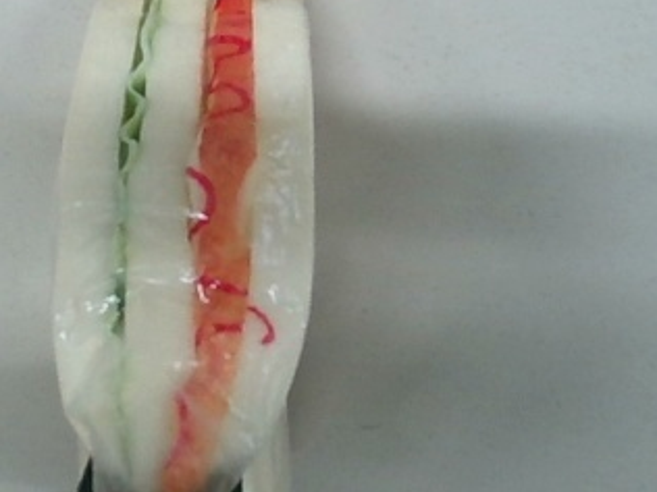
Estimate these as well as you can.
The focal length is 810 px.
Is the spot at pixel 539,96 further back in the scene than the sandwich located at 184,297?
yes

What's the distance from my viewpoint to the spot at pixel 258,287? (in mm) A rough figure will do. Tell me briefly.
Around 134 mm.

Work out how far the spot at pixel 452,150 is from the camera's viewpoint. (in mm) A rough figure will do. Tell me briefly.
About 216 mm from the camera.

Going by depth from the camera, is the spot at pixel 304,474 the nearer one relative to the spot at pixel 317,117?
no

